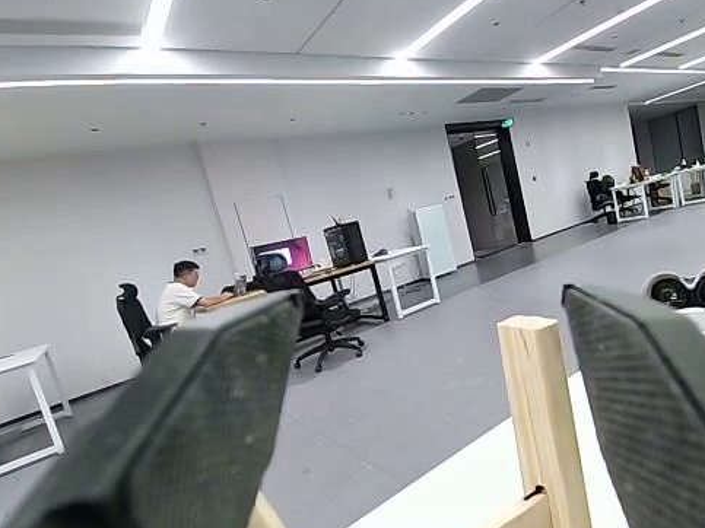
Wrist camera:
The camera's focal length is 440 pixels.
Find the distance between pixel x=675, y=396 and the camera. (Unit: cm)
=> 5.6cm
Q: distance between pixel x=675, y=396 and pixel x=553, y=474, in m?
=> 0.177m
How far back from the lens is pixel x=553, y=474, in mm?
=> 202mm
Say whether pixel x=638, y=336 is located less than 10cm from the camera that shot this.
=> yes
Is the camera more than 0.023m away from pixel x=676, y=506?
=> yes
